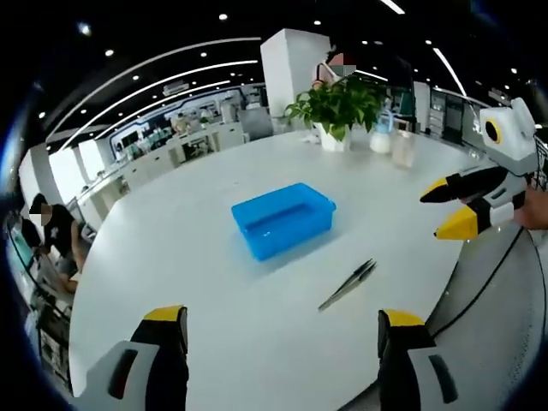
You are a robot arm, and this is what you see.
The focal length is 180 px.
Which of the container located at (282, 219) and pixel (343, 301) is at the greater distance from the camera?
container located at (282, 219)
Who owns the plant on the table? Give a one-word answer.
Unknown
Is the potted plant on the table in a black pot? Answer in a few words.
No, the pot is white.
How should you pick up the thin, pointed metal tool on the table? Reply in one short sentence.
Grip it gently around the middle, keeping its pointed tip away from people.
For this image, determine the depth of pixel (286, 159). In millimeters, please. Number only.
689
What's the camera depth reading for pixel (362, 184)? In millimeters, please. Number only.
475
